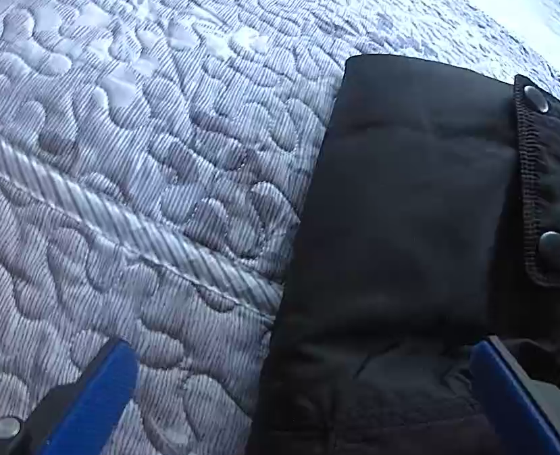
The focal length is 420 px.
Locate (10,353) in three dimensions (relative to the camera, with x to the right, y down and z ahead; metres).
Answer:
(-0.100, 0.046, 0.125)

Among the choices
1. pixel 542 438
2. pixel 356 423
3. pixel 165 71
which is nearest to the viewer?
pixel 542 438

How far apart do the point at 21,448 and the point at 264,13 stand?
0.939ft

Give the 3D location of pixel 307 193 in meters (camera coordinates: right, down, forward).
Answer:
(0.014, -0.017, 0.210)

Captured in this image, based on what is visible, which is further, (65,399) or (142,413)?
(142,413)

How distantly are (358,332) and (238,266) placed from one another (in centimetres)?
6.0

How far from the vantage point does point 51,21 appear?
18.6 cm

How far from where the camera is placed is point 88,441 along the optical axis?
0.274 feet

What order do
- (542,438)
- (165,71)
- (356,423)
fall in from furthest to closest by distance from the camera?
(165,71) → (356,423) → (542,438)

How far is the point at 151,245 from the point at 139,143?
48 millimetres

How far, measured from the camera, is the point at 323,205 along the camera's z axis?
7.46 inches

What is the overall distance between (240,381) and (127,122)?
0.13 meters

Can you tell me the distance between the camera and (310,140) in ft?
0.74

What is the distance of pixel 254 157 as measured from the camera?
0.670 feet

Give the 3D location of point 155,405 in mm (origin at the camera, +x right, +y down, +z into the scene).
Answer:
(-48, 67, 142)

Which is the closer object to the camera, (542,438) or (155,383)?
(542,438)

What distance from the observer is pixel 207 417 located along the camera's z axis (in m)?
0.15

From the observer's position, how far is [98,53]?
0.624 feet

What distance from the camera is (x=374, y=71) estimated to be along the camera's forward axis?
0.767 ft

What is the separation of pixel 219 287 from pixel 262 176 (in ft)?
0.20

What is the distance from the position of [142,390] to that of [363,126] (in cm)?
16.6

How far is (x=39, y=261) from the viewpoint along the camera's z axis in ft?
0.47
